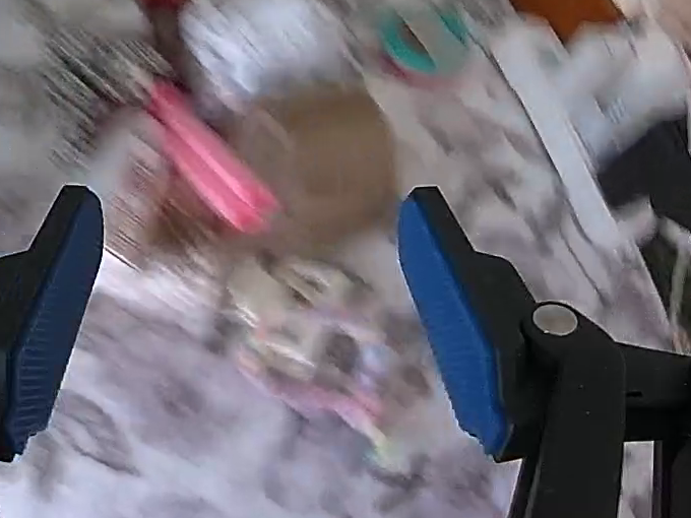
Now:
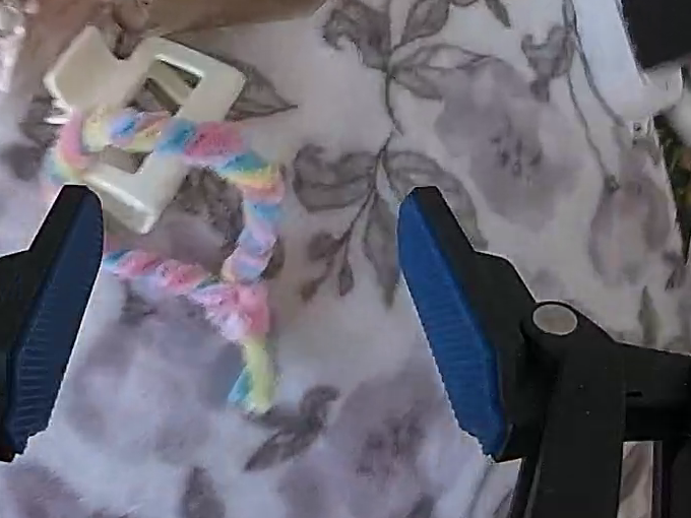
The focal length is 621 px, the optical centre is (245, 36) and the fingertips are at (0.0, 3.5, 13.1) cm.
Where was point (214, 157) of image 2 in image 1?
[341, 325]
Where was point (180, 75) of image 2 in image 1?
[309, 283]
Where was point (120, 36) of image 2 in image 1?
[268, 261]
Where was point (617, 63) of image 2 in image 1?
[598, 213]
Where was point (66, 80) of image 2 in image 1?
[240, 291]
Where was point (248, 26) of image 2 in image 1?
[343, 240]
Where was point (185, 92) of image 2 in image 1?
[314, 294]
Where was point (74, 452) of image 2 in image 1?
[271, 514]
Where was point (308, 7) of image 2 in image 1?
[379, 223]
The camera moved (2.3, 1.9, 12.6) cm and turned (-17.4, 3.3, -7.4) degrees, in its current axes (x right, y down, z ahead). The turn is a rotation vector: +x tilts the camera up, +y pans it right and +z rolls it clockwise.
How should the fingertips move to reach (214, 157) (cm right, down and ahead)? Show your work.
Same point in image 1: (341, 325)
Lens distortion: too large to triangulate
Estimated depth ~ 14.3 cm
Right of the camera = (x - centre x) * depth / focal length = (214 - 245) * 14.3 / 621 = -0.7 cm
Down from the camera = (y - centre y) * depth / focal length = (157 - 36) * 14.3 / 621 = 2.8 cm
From the fingertips = (right, down, depth) - fingertips = (-0.7, 2.8, 14.3) - (0.0, 3.5, 13.1) = (-0.7, -0.7, 1.2) cm
Between the fingers? maybe
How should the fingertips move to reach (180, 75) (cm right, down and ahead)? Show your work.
Same point in image 1: (309, 283)
Lens distortion: significant, but it mostly cancels in the depth
Without the rotation = (309, 283) rotated by (17.4, -3.3, 7.4) degrees = (251, 86)
Shift in x = 251 - 180 = 71 px
Pixels from centre = 251 - 245 = 6 px
Depth = (focal length * move right - pixels from centre * move ahead) / shift = (621 * 2.3 - 6 * 12.6) / 71 = (1428.3 - 75.6) / 71 = 1352.7 / 71 = 19.1 cm
Right of the camera = (x - centre x) * depth / focal length = (180 - 245) * 19.1 / 621 = -2.0 cm
Down from the camera = (y - centre y) * depth / focal length = (75 - 36) * 19.1 / 621 = 1.2 cm
From the fingertips = (right, down, depth) - fingertips = (-2.0, 1.2, 19.1) - (0.0, 3.5, 13.1) = (-2.0, -2.3, 6.0) cm
Between the fingers? no
